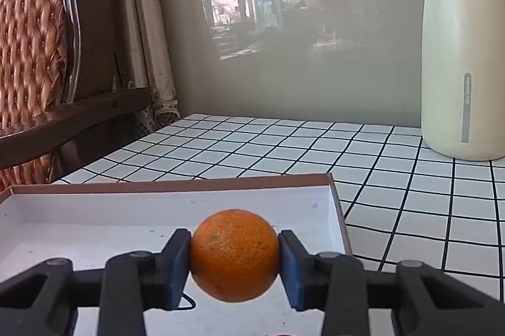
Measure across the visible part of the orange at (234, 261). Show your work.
Actual span ~ 3.3 cm
Endpoints: (234, 209), (234, 301)
Span in the image = 301 - 209 = 92 px
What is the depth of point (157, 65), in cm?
72.7
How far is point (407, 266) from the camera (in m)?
0.085
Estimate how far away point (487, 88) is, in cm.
34.7
